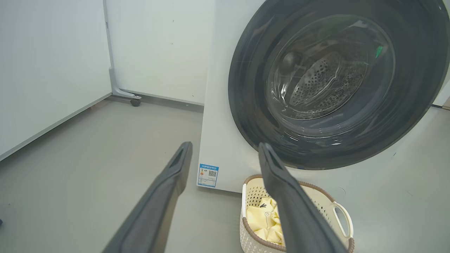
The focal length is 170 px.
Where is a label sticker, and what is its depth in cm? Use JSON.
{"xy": [208, 170], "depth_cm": 59.4}
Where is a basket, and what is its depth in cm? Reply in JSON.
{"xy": [250, 199], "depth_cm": 60.5}
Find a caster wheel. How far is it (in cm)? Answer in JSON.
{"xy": [135, 102], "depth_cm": 112.9}
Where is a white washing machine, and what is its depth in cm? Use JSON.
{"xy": [328, 67], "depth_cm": 44.6}
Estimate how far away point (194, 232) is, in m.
0.521
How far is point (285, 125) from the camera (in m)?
0.501
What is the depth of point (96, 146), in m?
0.773
